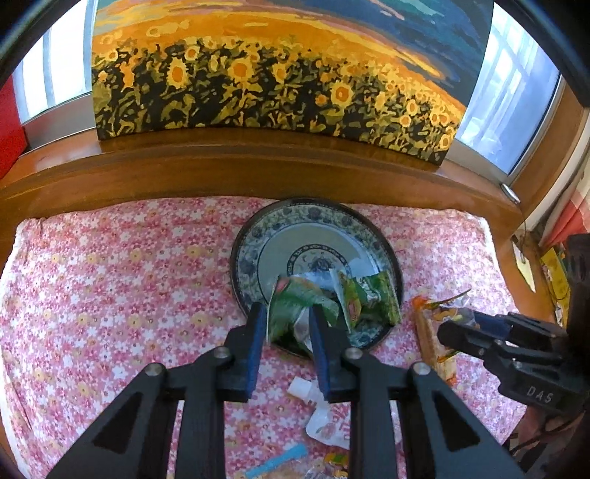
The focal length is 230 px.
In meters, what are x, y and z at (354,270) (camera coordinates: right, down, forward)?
(0.073, 0.020, 0.230)

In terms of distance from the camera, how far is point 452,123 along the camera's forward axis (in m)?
0.233

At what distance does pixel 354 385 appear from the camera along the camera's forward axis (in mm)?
65

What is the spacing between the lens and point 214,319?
174 millimetres

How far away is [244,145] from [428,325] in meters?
0.257

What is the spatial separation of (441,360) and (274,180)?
0.254 m

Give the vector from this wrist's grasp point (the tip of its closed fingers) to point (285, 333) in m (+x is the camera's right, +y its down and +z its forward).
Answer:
(0.000, 0.027, 0.032)

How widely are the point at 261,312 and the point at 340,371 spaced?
0.170 feet

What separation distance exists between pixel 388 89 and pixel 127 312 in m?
0.359

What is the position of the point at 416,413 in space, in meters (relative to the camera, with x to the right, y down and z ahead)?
(0.042, 0.052, 0.049)

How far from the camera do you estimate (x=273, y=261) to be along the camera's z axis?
0.219 meters

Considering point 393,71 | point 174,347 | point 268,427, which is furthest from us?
point 393,71

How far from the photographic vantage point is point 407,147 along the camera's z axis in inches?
10.37

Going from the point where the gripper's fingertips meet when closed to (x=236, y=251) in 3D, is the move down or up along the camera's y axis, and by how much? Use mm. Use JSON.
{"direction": "up", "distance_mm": 34}

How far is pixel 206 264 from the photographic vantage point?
19.7 centimetres

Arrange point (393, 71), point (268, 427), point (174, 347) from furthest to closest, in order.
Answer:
point (393, 71), point (174, 347), point (268, 427)

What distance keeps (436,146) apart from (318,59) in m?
0.226

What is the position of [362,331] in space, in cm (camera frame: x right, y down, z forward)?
(7.1, 7.4, 19.1)

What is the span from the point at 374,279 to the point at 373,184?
12.9cm

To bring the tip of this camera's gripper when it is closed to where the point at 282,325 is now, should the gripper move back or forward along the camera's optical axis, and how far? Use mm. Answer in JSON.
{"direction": "forward", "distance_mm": 31}

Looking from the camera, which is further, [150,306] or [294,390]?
[150,306]

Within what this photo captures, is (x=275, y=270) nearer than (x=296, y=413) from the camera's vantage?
No

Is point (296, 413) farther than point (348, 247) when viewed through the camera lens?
No

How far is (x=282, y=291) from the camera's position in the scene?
17.6 centimetres

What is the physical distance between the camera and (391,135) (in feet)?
0.809

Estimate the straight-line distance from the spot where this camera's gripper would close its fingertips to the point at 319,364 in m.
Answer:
0.051

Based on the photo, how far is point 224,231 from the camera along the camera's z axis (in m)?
0.217
